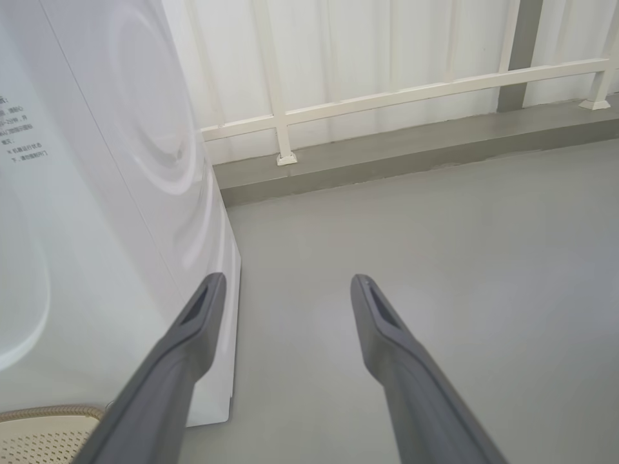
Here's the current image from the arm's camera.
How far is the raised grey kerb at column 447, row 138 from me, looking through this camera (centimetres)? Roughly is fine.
119 centimetres

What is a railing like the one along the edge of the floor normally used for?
It is normally used to keep people from falling over an edge.

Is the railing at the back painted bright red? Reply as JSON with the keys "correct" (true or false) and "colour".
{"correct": false, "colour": "cream white"}

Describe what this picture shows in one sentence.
Two grey gripper fingers reach over a smooth grey floor, with a large white appliance-like object on the left, part of a beige perforated item in the lower left corner, and a pale railing on a low ledge at the back.

